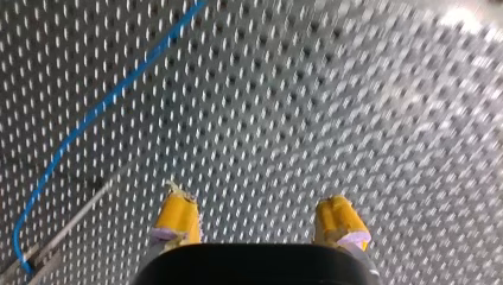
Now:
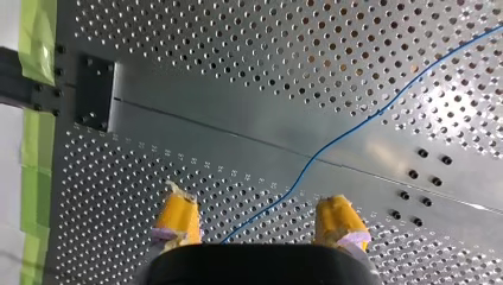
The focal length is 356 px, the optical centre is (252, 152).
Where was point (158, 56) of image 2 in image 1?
out of view
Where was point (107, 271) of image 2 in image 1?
[36, 141]
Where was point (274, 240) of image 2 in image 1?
[280, 73]
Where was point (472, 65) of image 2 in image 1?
out of view
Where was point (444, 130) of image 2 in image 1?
out of view
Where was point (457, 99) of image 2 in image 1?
out of view
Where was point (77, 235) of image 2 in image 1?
out of view
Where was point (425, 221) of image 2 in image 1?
out of view
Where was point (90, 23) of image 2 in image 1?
out of view
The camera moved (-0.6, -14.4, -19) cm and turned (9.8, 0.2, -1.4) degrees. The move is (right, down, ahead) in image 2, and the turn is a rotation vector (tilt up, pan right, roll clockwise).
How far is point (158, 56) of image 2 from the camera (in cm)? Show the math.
Same point in image 1: out of view, so can't triangulate
Depth ≈ 47.0 cm
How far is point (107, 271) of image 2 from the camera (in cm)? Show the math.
Same point in image 1: (36, 141)
Lens distortion: small
With the camera's turn undone = (36, 141) rotated by (-9.8, -0.2, 1.4) degrees = (32, 197)
Parallax in x = 32 − 107 = -75 px
Pixels from centre = 32 − 252 = -220 px
Depth = (focal length × move right − pixels from centre × move ahead) / parallax = (356 × (-0.6) − (-220) × (-19)) / (-75) = (-213.6 − 4180) / (-75) = -4393.6 / (-75) = 58.6 cm
